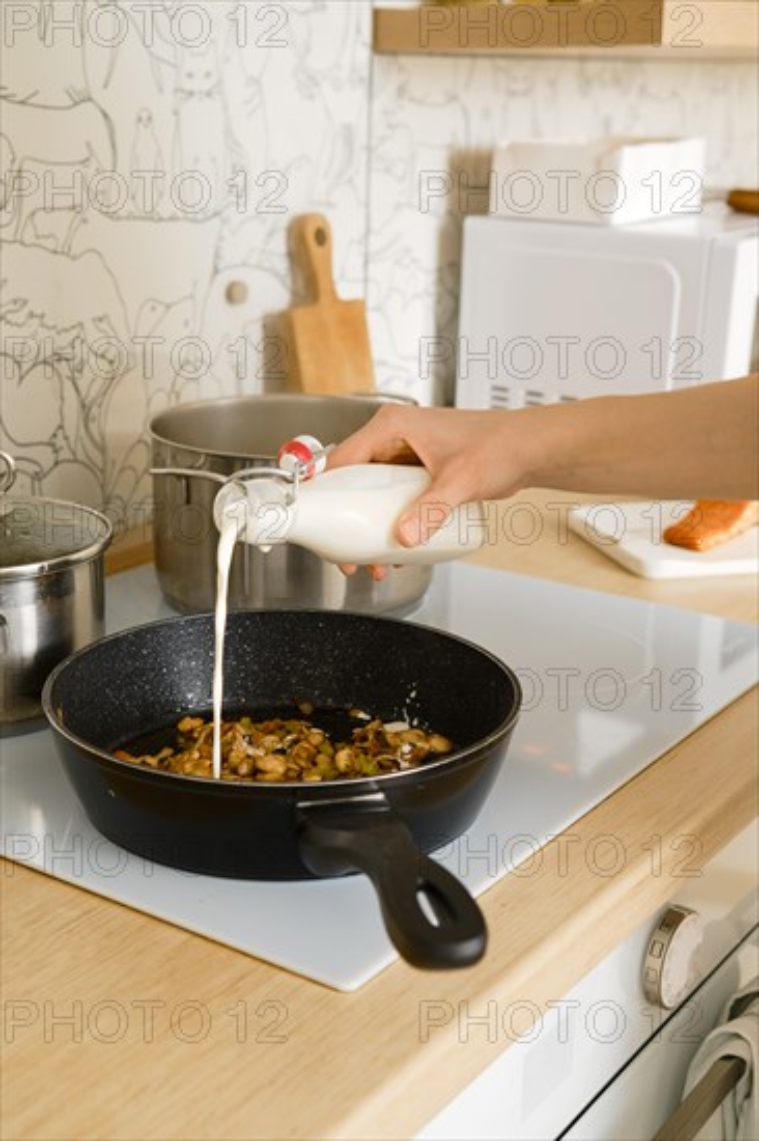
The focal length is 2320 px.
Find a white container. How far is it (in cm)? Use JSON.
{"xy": [347, 515], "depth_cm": 140.5}
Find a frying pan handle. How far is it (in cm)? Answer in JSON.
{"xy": [397, 882], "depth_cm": 115.7}
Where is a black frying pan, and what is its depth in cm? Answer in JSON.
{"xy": [295, 814], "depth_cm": 123.4}
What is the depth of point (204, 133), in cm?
186.8
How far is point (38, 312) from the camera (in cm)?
173.8
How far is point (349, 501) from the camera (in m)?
1.405
